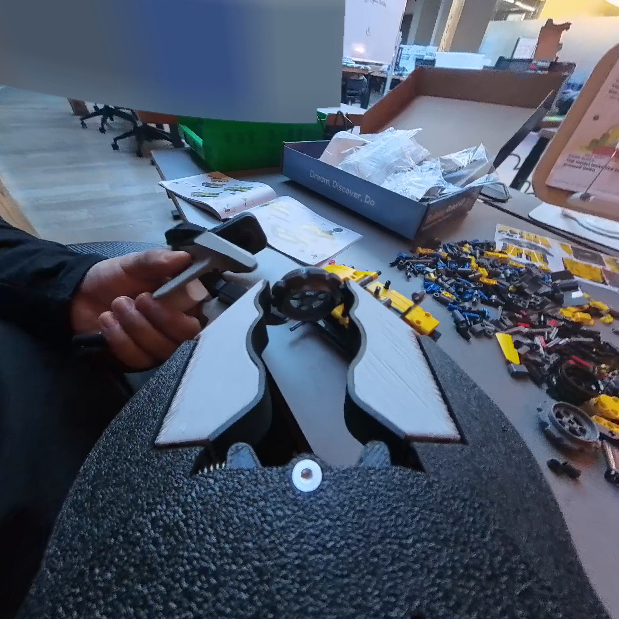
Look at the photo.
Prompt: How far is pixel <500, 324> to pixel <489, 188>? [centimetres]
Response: 51.7 centimetres

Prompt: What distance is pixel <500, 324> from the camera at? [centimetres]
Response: 27.7 centimetres

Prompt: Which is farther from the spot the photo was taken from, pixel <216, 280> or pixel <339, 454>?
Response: pixel <216, 280>

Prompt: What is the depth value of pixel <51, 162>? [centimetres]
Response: 232.5 centimetres

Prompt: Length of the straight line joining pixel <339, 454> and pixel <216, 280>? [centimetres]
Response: 18.0 centimetres

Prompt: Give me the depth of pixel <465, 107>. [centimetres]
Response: 59.5 centimetres

